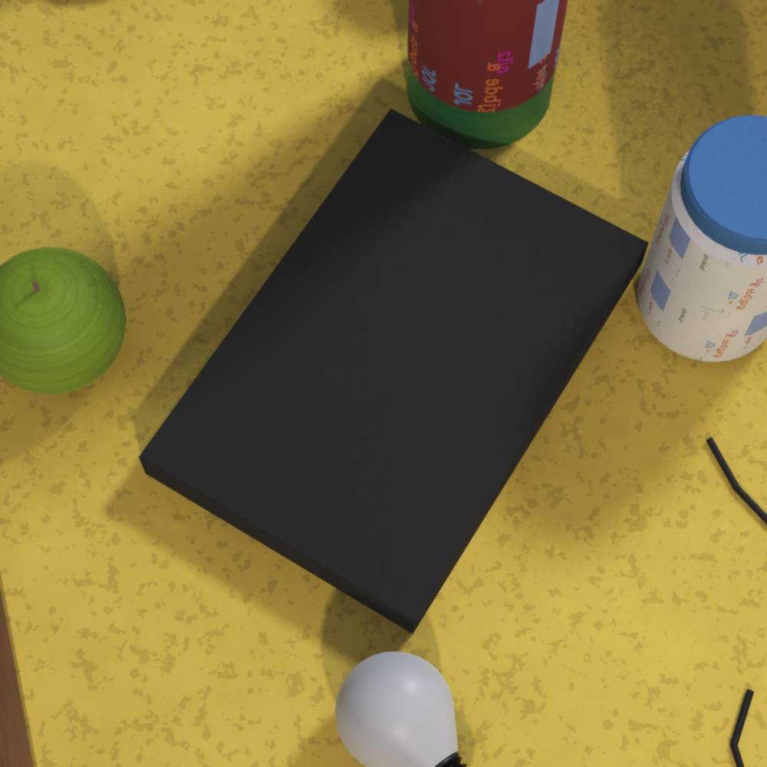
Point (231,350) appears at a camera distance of 843 millimetres.
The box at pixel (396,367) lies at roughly 840 millimetres from the camera.
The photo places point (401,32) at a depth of 959 millimetres.
